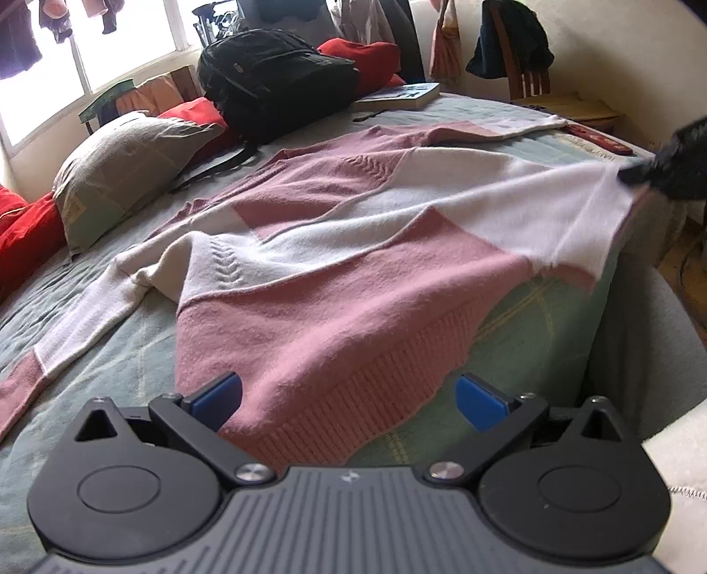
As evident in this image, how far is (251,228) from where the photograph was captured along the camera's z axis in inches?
14.07

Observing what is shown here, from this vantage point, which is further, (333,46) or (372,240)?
(333,46)

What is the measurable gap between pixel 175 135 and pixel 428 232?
2.140 ft

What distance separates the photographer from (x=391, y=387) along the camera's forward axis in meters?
0.177

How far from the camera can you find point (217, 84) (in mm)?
624

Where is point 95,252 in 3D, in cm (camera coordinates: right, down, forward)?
(-49.4, -8.8, 49.6)

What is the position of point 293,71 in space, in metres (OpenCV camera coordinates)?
(-0.129, -0.515, 0.612)

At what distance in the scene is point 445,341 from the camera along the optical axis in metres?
0.192

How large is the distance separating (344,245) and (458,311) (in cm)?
13.2

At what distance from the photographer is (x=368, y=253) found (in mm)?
276

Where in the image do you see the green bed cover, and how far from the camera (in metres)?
(133, 353), 0.251 metres

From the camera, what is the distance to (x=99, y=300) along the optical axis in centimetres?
32.7

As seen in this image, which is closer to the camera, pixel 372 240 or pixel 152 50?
pixel 372 240

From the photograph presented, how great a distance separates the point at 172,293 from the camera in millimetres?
295

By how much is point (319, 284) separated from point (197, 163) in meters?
0.624

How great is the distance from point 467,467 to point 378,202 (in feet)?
1.049

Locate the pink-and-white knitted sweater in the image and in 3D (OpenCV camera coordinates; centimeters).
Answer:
[354, 265], at (0.3, -2.6, 26.7)

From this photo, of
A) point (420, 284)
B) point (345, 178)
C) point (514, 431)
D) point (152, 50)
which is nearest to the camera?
point (514, 431)

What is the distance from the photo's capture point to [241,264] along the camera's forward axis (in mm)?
262
